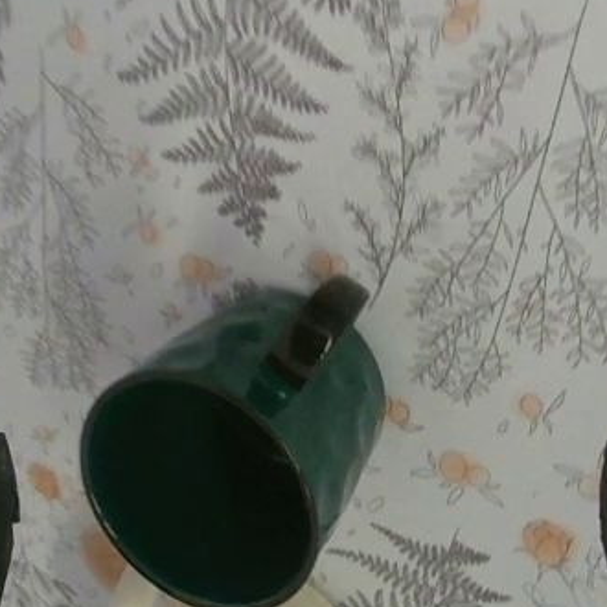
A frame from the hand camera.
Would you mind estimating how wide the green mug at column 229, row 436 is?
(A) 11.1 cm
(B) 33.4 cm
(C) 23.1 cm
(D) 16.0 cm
(A)
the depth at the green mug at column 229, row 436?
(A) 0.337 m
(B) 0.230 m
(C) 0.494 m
(A)
